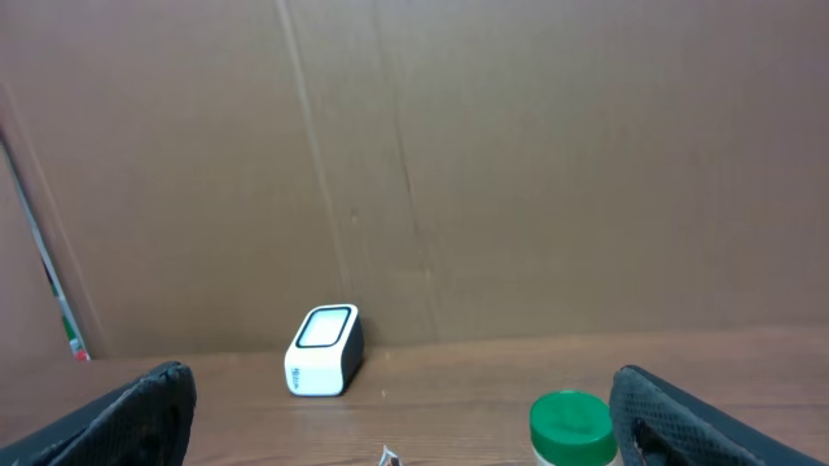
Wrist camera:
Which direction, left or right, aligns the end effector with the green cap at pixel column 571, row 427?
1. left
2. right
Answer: 2. right
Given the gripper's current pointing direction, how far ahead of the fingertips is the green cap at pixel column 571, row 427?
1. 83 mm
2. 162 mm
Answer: 2. 162 mm
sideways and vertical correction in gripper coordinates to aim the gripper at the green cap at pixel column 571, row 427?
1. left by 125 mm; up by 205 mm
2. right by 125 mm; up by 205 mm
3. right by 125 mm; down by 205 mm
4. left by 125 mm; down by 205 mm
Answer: 3. right by 125 mm; down by 205 mm
